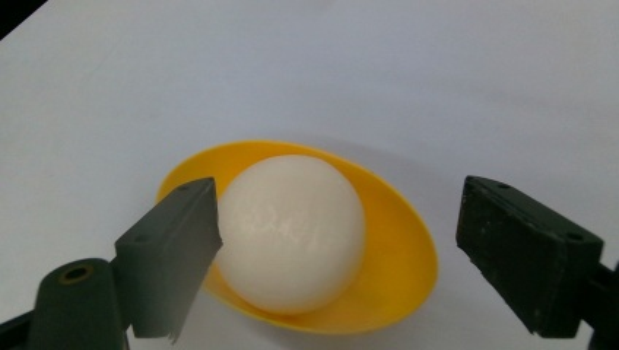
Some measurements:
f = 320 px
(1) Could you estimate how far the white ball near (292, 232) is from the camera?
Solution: About 12.6 centimeters
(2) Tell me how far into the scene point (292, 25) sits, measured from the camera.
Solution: About 26.9 centimeters
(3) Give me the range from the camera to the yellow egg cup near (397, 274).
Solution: About 13.7 centimeters
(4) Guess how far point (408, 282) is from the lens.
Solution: About 13.1 centimeters
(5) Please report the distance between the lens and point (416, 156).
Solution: About 19.7 centimeters
